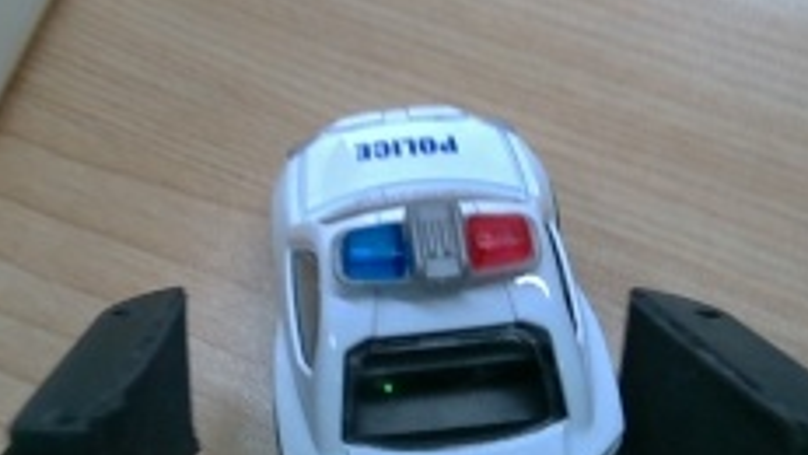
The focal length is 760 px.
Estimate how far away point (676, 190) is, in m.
0.124
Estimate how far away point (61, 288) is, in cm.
12.5
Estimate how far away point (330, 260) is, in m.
0.092
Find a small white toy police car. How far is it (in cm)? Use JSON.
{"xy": [445, 383], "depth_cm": 9.0}
